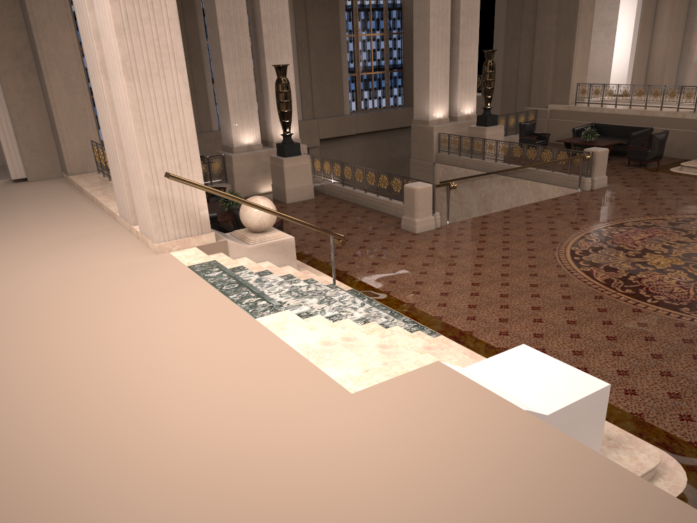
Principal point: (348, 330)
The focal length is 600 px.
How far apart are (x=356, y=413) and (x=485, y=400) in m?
0.85

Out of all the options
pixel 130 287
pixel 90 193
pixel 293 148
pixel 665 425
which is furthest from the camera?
pixel 293 148

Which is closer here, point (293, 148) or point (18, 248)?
point (18, 248)

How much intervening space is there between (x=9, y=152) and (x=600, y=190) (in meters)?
12.0

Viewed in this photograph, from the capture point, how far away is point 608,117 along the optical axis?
17.0 m

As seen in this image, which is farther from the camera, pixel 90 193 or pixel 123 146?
pixel 90 193

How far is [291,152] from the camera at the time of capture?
513 inches

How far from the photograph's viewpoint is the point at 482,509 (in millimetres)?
3013

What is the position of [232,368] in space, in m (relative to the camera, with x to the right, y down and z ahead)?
(-0.87, 0.29, 4.47)

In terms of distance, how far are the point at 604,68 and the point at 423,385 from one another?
76.3ft

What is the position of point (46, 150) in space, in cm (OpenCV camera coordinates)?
(-593, -353, 1178)

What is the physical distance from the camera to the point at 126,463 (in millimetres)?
3498

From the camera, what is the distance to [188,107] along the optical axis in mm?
6761

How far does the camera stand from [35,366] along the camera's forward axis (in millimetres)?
4664

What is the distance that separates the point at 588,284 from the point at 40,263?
6.97 meters

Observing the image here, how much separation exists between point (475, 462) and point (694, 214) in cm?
984

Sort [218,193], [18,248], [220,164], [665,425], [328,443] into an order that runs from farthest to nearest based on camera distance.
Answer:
1. [220,164]
2. [18,248]
3. [218,193]
4. [665,425]
5. [328,443]

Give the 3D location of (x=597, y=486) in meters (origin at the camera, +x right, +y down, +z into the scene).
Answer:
(1.30, 0.81, 3.12)

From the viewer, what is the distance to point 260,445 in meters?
3.59

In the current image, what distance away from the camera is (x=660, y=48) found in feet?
66.1

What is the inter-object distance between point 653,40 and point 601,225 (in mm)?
13792

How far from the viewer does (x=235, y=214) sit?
31.5 feet

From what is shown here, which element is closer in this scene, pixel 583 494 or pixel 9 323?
pixel 583 494
